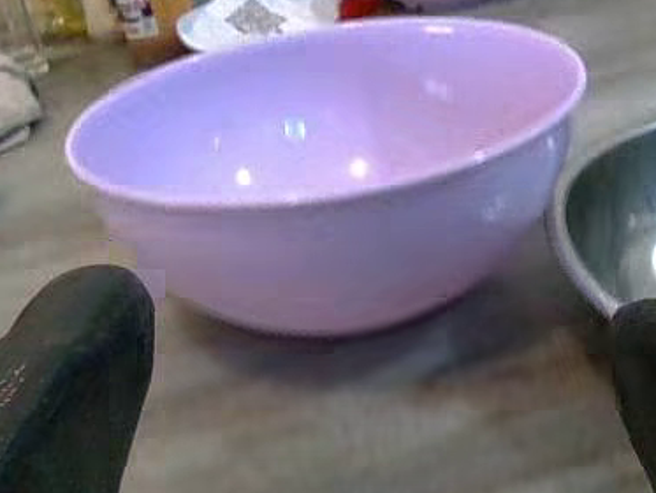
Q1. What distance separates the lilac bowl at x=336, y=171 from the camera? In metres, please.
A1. 0.251 m

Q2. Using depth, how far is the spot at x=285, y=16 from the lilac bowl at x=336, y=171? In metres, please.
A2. 0.319 m

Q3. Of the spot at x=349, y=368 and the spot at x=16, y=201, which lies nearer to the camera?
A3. the spot at x=349, y=368

